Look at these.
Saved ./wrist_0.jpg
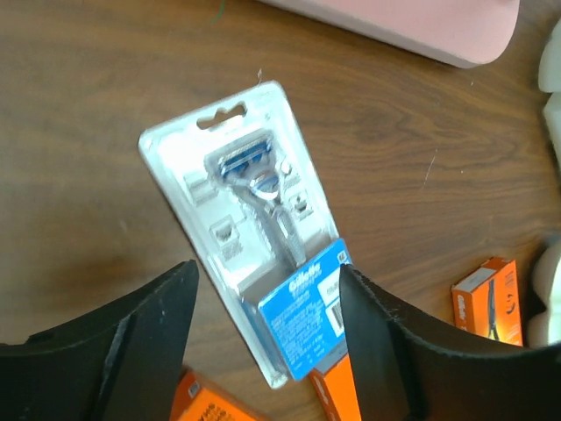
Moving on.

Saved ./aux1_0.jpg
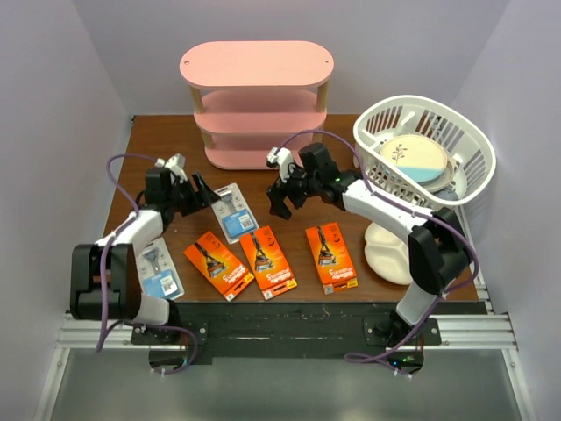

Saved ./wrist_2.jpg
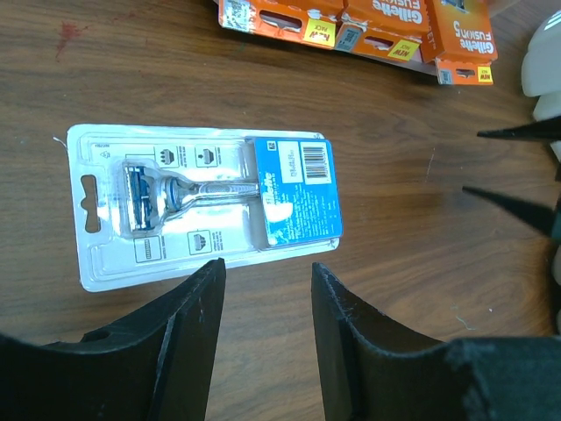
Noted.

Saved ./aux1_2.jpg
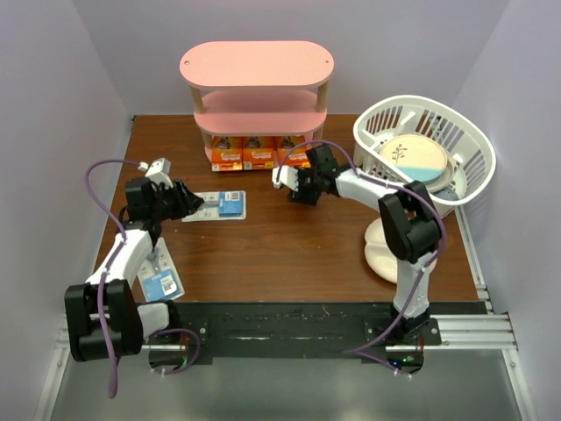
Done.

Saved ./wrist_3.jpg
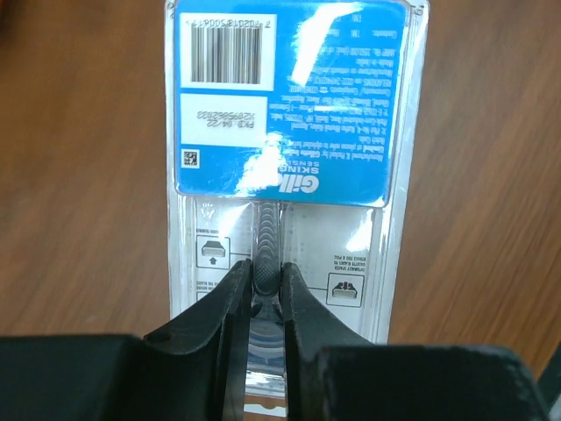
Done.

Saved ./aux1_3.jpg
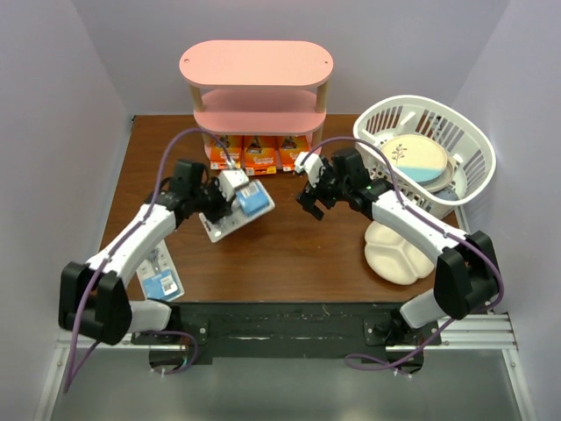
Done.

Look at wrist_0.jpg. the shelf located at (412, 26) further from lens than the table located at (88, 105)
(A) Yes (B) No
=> (A) Yes
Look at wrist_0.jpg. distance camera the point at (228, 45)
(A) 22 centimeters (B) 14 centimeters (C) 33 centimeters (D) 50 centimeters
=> (A) 22 centimeters
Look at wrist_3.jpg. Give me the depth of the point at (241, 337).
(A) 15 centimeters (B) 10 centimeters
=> (B) 10 centimeters
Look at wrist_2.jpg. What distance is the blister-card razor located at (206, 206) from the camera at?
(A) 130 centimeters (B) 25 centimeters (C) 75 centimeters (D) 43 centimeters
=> (B) 25 centimeters
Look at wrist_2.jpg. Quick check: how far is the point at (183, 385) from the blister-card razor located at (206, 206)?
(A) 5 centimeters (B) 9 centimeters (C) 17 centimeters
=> (C) 17 centimeters
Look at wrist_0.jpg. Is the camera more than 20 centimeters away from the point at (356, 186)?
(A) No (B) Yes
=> (B) Yes
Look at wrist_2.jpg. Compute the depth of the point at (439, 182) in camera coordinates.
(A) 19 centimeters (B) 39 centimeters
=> (B) 39 centimeters
